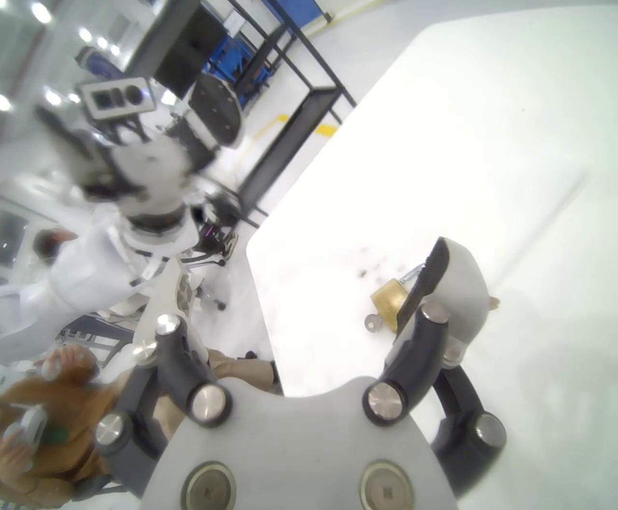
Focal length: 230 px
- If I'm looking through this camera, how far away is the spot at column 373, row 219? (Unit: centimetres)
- I'd estimate 31.8 centimetres.
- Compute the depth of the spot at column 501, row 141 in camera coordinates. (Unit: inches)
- Depth: 9.1 inches.
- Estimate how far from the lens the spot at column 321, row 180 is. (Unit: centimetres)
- It's roughly 45.2 centimetres from the lens.
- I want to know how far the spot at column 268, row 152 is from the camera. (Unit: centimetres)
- It's roughly 129.5 centimetres from the lens.
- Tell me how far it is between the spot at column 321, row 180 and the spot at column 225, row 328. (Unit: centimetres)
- Looks like 159.0 centimetres.
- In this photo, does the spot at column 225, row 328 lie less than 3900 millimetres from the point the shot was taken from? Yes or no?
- Yes.
